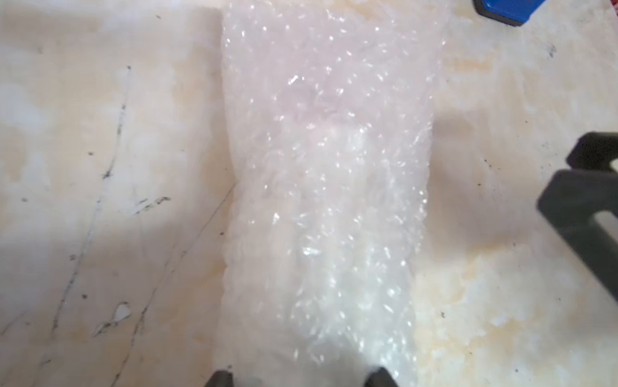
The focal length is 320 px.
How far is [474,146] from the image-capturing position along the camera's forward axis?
248mm

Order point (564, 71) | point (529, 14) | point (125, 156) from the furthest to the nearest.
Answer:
point (564, 71)
point (529, 14)
point (125, 156)

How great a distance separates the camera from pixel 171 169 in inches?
5.86

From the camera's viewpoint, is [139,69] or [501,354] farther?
[501,354]

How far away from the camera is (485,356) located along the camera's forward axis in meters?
0.197

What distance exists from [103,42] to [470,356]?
0.847 feet

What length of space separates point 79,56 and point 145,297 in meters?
0.109

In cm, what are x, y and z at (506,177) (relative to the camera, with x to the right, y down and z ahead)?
(15.3, -1.2, 25.5)

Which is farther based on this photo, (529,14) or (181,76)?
(529,14)

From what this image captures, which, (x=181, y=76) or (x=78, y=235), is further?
(x=181, y=76)

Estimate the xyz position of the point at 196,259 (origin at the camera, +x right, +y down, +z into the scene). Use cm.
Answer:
(-5.2, 2.9, 14.3)

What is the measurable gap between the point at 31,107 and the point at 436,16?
0.935 ft

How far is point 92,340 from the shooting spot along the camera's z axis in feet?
0.389

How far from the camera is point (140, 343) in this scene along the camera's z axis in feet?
0.410

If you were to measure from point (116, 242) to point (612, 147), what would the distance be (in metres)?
0.220

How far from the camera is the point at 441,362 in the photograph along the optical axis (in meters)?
0.183

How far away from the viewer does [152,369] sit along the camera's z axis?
124 mm

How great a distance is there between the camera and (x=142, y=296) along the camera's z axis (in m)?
0.130

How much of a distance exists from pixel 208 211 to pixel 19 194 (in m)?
0.074

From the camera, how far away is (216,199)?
15.4 cm

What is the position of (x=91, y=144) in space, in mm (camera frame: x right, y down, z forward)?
(-97, -20, 137)

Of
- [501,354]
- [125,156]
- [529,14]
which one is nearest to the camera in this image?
[125,156]

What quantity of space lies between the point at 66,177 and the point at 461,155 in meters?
0.242
